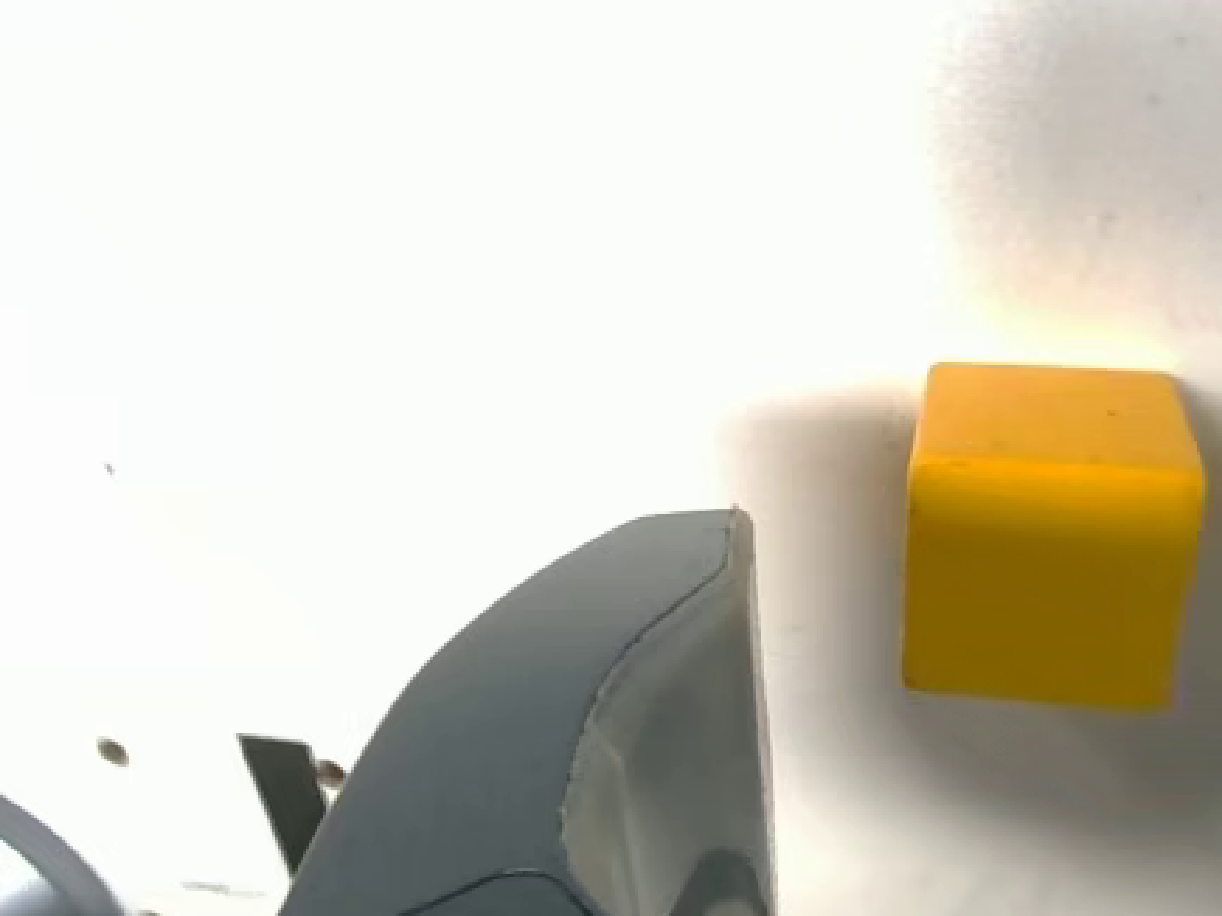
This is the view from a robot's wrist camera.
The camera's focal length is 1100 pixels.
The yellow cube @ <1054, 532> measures 40 mm across.
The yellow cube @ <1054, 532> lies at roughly 153 mm from the camera.
